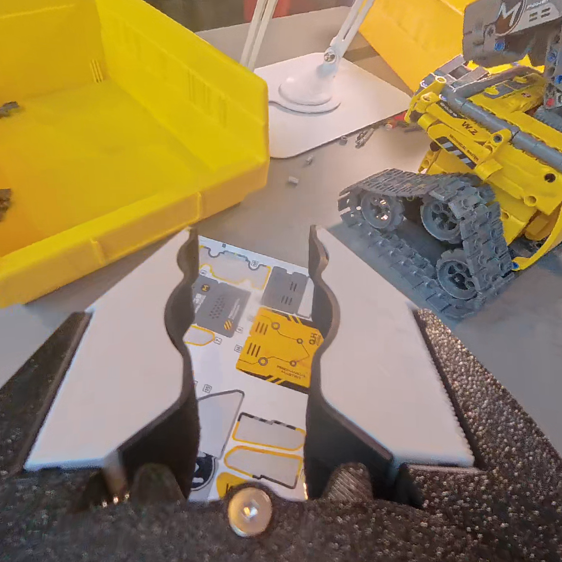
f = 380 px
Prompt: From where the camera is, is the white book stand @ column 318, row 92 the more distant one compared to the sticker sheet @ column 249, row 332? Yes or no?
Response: yes

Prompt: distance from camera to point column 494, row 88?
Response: ~9.4in

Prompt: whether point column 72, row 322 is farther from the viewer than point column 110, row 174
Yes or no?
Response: no

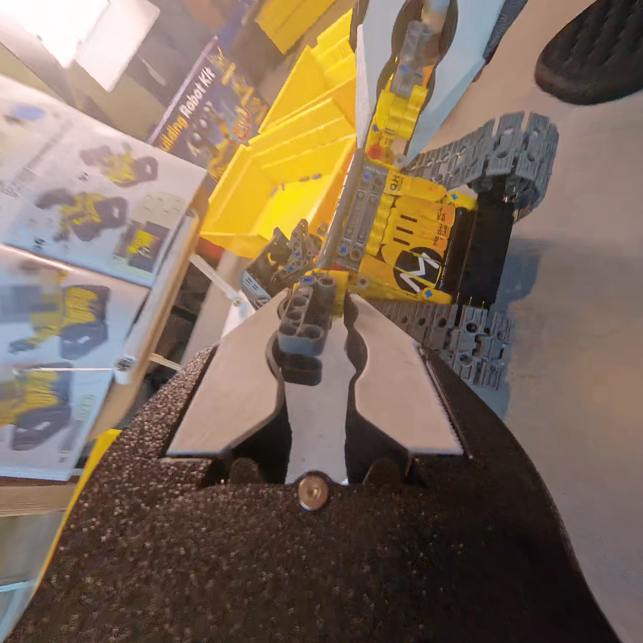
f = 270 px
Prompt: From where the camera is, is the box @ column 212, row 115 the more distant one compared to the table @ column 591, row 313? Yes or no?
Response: yes

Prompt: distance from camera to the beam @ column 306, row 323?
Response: ~3.9in

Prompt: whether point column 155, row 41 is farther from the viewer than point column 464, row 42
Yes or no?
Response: yes

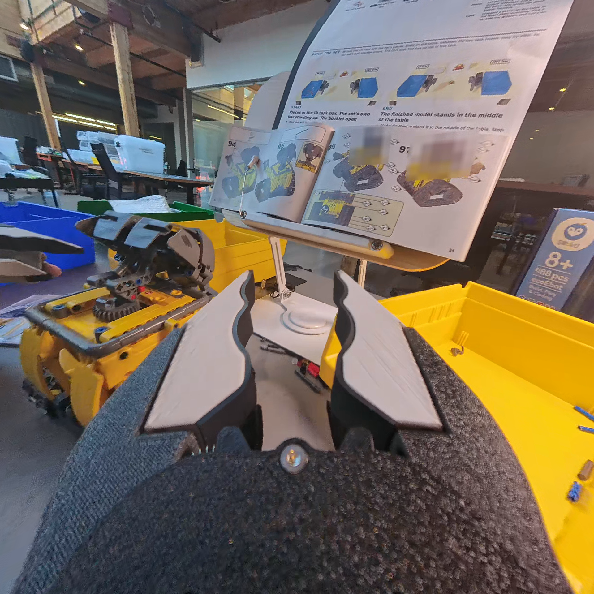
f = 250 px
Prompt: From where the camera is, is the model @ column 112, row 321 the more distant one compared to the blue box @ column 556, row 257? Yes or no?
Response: no

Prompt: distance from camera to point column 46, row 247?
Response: ~9.7in

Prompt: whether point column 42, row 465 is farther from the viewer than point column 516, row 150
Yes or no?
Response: no

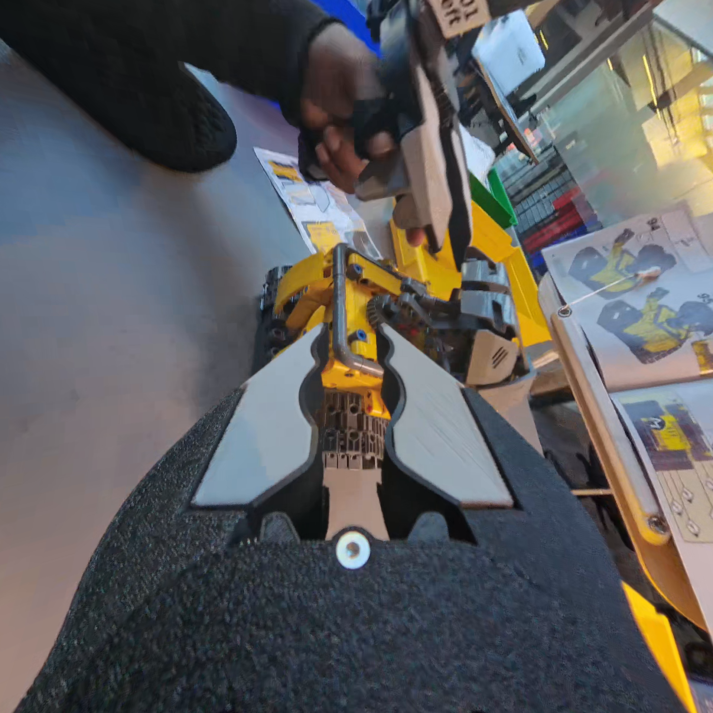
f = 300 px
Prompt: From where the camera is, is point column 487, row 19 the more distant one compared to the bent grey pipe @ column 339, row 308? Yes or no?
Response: yes

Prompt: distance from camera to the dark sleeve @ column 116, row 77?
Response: ~9.3in

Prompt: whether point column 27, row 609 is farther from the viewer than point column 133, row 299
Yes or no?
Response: no

